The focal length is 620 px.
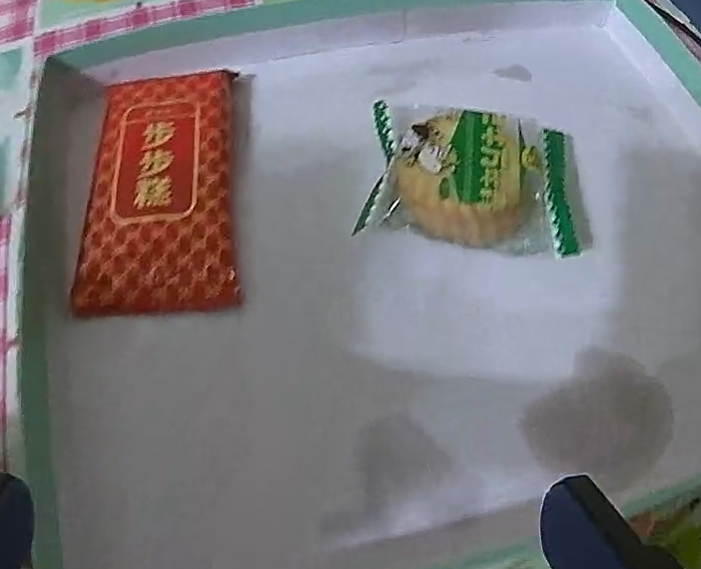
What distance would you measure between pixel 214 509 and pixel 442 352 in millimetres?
90

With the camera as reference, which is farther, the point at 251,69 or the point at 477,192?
the point at 251,69

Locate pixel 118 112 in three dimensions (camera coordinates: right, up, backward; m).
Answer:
(-0.097, 0.074, -0.240)

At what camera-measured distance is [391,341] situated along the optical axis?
205 mm

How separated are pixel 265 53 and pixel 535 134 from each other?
4.98 inches

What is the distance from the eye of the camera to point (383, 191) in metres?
0.224

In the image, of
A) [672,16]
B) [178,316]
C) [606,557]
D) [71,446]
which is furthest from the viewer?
[672,16]

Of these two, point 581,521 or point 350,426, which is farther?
point 350,426

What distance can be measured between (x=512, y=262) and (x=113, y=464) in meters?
0.156

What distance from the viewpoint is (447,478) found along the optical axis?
0.183 meters

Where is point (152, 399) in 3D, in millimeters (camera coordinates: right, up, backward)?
(-65, -38, -192)

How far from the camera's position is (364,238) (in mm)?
225

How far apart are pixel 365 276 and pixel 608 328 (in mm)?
91

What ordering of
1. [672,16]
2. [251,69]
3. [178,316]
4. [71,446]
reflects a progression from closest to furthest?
[71,446] < [178,316] < [251,69] < [672,16]

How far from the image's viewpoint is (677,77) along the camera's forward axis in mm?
261

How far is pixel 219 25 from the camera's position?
254mm

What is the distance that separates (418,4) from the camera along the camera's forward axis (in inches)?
10.65

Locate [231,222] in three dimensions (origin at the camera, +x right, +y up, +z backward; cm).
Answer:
(-4.4, 2.3, -22.4)

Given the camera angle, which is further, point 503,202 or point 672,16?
point 672,16

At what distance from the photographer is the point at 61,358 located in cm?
19.2

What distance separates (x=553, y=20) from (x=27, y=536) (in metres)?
0.316

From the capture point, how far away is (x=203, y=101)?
242 mm

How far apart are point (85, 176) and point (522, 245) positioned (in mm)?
174
